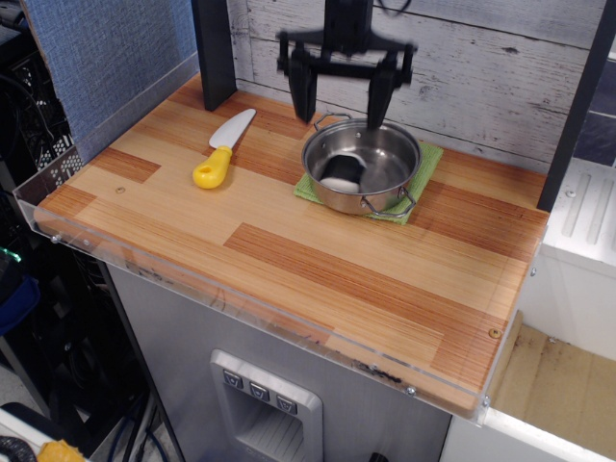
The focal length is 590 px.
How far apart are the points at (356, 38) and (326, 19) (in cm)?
2.4
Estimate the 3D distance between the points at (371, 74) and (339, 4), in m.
0.057
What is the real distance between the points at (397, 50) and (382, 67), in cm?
1.6
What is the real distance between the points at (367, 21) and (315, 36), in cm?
3.9
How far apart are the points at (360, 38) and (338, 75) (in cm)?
3.7
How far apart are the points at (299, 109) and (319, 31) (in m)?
0.059
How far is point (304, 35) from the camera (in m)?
0.427
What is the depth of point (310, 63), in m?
0.433
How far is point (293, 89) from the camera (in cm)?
44.0
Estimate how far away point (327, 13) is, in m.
0.400
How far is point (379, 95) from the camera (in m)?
0.428
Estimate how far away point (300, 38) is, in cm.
42.3
